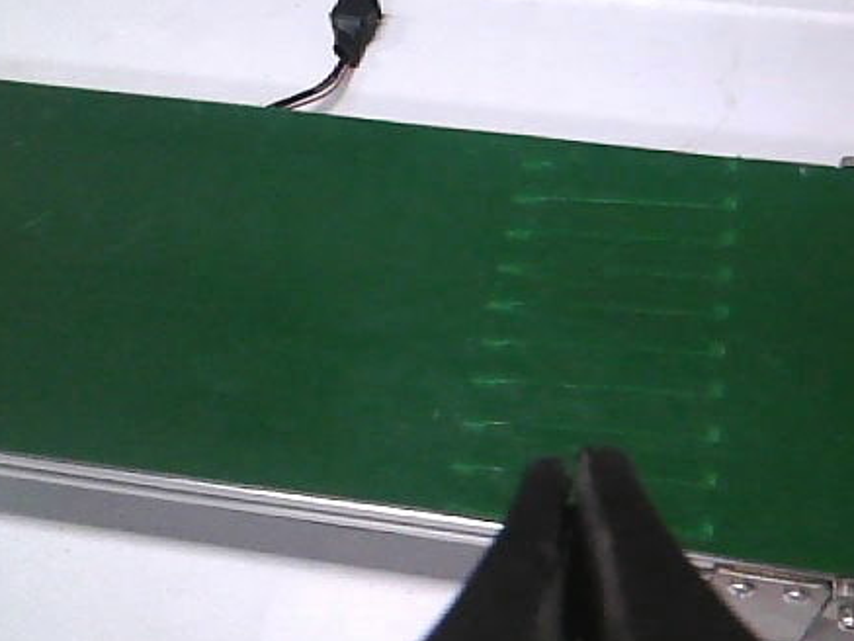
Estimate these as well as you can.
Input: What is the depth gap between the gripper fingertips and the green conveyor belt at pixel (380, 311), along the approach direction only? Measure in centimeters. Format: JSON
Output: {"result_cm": 19.9}
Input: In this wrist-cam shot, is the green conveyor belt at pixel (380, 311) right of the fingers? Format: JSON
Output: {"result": false}
